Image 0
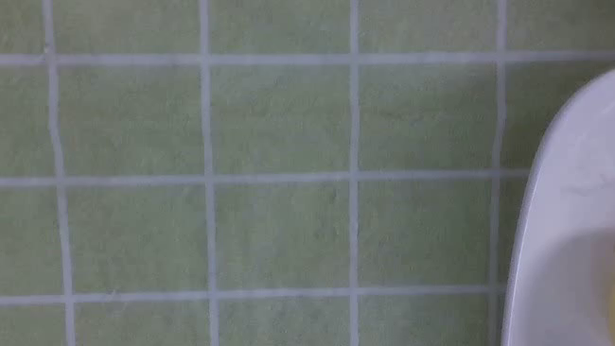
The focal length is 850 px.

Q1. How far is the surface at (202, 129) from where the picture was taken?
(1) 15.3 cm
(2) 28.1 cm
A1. (2) 28.1 cm

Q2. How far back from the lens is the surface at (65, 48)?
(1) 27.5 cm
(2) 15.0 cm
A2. (1) 27.5 cm

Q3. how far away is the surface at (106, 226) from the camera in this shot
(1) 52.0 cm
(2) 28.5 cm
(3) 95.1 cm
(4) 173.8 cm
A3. (2) 28.5 cm

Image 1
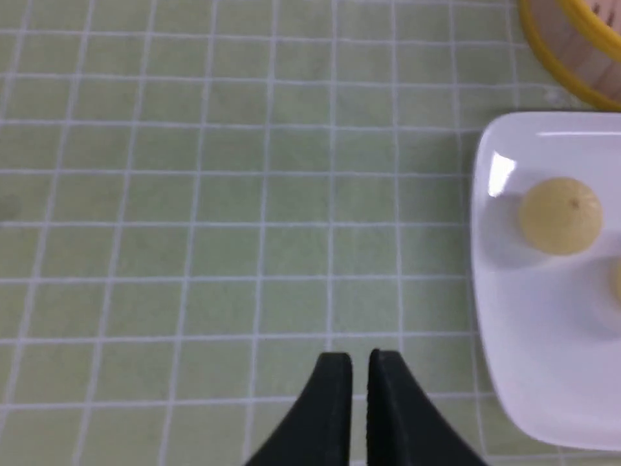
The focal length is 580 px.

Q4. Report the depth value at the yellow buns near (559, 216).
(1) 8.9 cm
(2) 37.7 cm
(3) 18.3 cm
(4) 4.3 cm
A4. (2) 37.7 cm

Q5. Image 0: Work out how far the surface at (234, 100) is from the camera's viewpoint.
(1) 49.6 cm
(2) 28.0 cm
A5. (2) 28.0 cm

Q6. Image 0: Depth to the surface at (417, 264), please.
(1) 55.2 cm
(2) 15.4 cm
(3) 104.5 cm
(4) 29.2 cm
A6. (4) 29.2 cm

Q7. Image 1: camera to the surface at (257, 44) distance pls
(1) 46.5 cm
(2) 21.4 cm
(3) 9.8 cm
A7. (1) 46.5 cm

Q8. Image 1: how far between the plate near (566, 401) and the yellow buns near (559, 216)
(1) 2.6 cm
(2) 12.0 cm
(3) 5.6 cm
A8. (2) 12.0 cm

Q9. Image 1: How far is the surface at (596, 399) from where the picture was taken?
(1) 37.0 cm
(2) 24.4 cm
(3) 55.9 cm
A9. (1) 37.0 cm

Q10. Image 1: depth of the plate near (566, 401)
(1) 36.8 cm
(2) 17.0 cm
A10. (1) 36.8 cm

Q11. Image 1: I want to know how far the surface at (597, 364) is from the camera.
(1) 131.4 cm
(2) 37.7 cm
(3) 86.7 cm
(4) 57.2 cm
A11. (2) 37.7 cm

